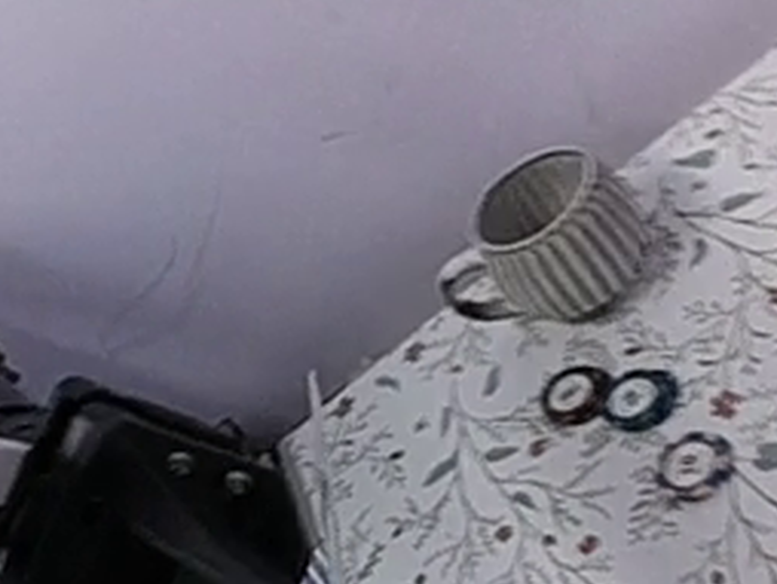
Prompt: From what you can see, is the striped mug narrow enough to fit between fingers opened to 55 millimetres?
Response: no

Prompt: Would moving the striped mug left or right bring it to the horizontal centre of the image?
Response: left

